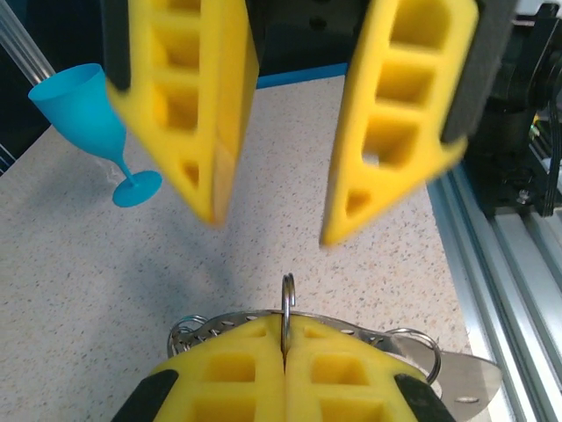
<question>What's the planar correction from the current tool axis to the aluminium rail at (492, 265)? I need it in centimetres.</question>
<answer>Right 18.1 centimetres / down 10.5 centimetres</answer>
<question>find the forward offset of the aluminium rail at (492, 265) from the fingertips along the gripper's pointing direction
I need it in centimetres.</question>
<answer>About 18.0 centimetres</answer>
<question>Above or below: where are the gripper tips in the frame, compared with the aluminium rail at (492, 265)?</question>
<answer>Below</answer>
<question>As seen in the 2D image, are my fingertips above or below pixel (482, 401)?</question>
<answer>Above</answer>
